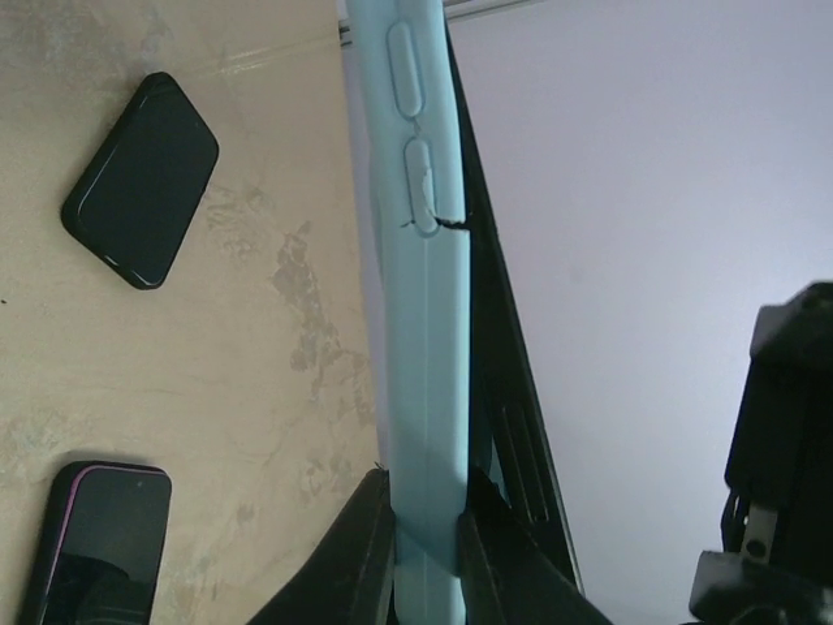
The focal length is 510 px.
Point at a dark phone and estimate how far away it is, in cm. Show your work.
Location: (128, 208)
Opposite edges: (100, 147), (196, 209)
Span in pixels = √((196 − 100)² + (209 − 147)²) = 114 px
Real span ≈ 7.7 cm
Distance = focal length × real span ÷ span in pixels = 510 × 7.7 ÷ 114 = 34.4 cm
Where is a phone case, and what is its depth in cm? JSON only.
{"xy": [68, 481], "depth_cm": 26.4}
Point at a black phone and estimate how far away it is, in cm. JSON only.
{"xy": [106, 520], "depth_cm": 27.8}
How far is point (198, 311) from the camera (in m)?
0.389
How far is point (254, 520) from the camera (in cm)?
43.3
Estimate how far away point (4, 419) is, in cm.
24.6
